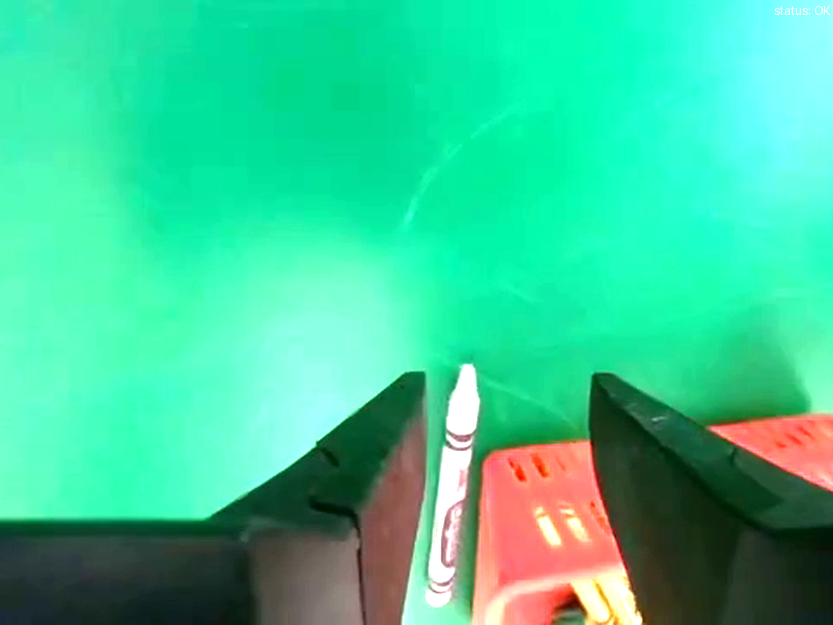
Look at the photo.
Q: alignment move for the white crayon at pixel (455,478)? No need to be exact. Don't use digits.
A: left: one centimetre, down: five centimetres
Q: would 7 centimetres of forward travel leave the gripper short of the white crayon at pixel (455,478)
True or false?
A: false
